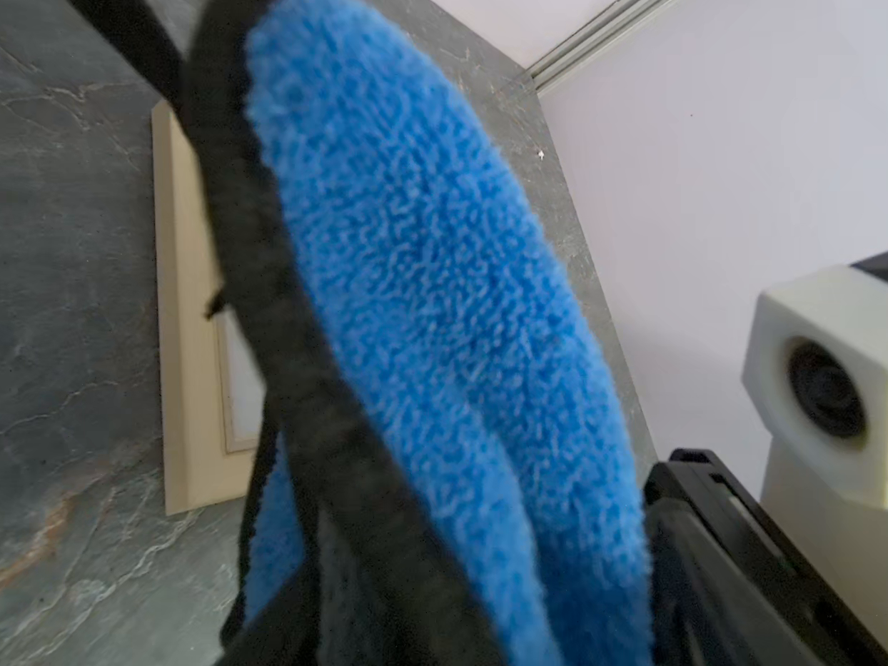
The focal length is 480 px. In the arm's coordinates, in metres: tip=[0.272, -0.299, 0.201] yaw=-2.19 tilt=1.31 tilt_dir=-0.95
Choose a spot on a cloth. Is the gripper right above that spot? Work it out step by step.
Cloth: at (442, 294)
Where the gripper would land: (120, 612)
Offset right in the image ~ -0.047 m, ignoring height (the point only appears right of the landing spot because of the viewpoint)
Offset up in the image ~ 0.017 m
Image right, in the arm's axes = (cos(yaw), sin(yaw)) = (cos(-2.19), sin(-2.19)) = (-0.580, -0.814)
Image up, in the arm's axes = (-sin(yaw), cos(yaw)) = (0.814, -0.580)
Move = offset right * image right + offset up * image up = -0.047 * (-0.580, -0.814) + 0.017 * (0.814, -0.580) = (0.041, 0.028) m
Target = tip + move = (0.272, -0.299) + (0.041, 0.028) = (0.313, -0.271) m
Distance to move = sqrt(0.041**2 + 0.028**2) = 0.050 m
Lined up (within 0.02 m)? 0.050 >= 0.02, so no
